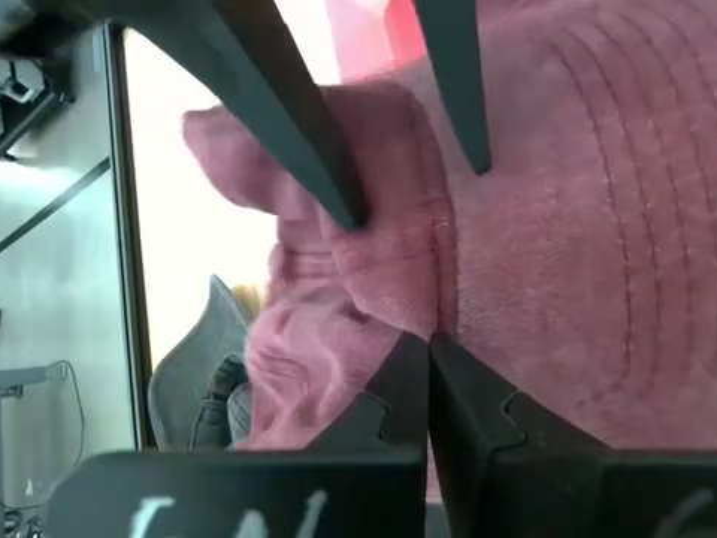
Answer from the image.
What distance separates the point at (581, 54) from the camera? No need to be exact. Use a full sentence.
The distance between the lens and the point at (581, 54) is 12 centimetres.
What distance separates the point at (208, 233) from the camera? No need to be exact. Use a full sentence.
The distance between the lens and the point at (208, 233) is 53 centimetres.
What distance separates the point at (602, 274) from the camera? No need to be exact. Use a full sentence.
The distance between the lens and the point at (602, 274) is 11 centimetres.
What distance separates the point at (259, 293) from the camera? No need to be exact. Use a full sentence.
The distance between the lens and the point at (259, 293) is 47 centimetres.
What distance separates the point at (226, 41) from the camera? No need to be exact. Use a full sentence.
The distance between the lens and the point at (226, 41) is 10 centimetres.
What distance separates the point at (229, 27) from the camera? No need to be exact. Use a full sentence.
The distance between the lens and the point at (229, 27) is 10 centimetres.
